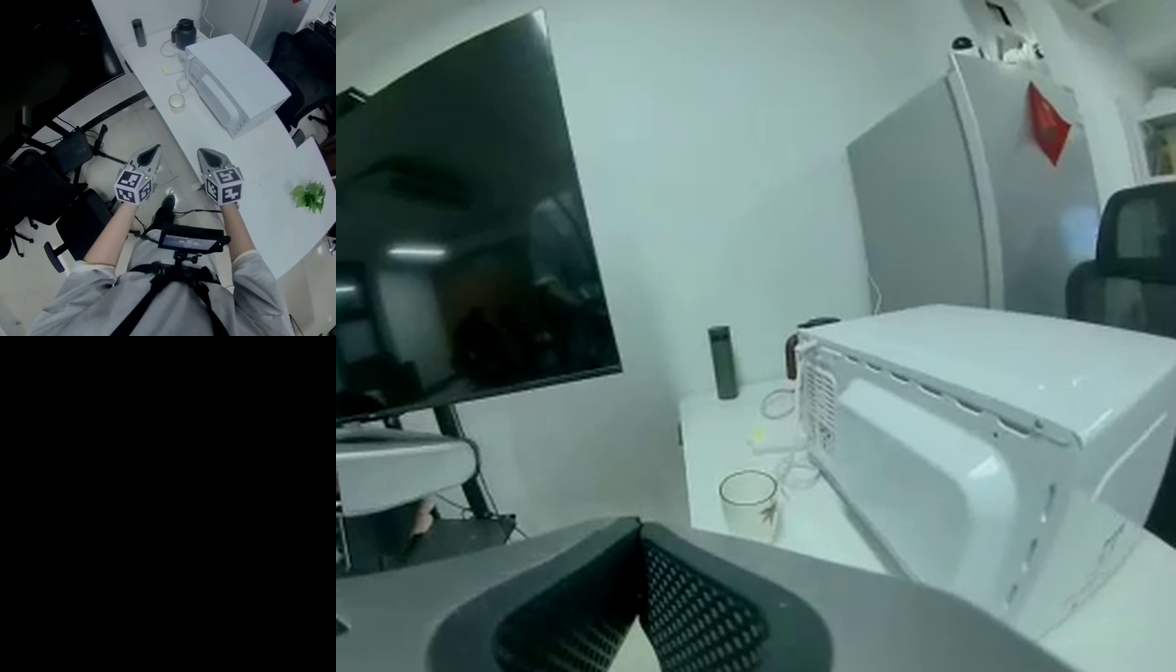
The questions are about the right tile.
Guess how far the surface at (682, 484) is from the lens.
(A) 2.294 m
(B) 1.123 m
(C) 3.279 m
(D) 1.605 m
B
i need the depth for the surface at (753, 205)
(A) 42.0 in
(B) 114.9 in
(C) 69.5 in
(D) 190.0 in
A
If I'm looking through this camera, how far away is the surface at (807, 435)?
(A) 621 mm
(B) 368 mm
A
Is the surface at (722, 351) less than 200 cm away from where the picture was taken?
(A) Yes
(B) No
A
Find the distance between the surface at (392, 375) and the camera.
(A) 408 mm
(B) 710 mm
A
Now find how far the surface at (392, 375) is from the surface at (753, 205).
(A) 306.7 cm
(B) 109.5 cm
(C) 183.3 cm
B
